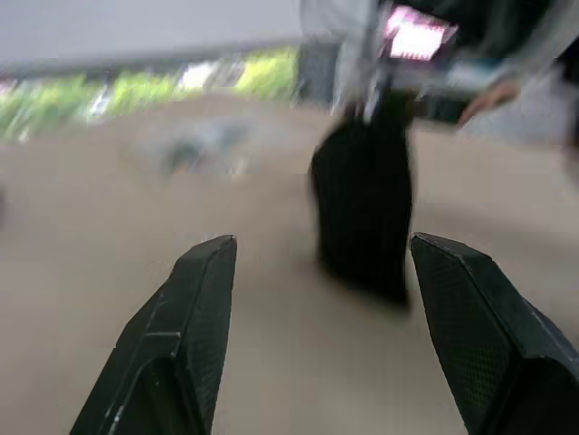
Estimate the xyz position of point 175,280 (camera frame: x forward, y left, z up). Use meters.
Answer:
(0.071, 0.023, -0.012)

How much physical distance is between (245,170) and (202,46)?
605 millimetres

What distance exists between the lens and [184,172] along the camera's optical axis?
16.11 inches

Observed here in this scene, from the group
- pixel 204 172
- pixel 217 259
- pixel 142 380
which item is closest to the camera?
pixel 142 380

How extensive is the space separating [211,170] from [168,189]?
6.0 centimetres

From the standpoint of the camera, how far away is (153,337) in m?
0.06

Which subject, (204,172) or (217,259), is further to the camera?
(204,172)

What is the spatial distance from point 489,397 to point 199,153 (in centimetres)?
42.8

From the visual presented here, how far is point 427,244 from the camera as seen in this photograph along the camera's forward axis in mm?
93

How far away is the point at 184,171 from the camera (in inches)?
16.18

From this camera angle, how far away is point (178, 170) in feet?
1.35

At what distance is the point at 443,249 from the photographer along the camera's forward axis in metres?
0.08

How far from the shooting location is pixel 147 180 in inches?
15.44

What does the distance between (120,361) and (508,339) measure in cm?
6.5

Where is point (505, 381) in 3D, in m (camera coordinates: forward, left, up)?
(0.060, -0.037, -0.028)

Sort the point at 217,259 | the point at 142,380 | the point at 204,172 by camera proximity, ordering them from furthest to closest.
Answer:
1. the point at 204,172
2. the point at 217,259
3. the point at 142,380

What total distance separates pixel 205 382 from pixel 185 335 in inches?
0.52

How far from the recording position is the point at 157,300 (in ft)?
0.22

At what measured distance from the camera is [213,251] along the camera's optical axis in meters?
0.08

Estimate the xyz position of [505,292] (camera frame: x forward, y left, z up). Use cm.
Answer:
(6.7, -4.1, -1.4)

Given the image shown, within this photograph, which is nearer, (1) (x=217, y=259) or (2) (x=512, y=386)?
(2) (x=512, y=386)

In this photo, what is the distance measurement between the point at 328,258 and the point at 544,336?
196 millimetres
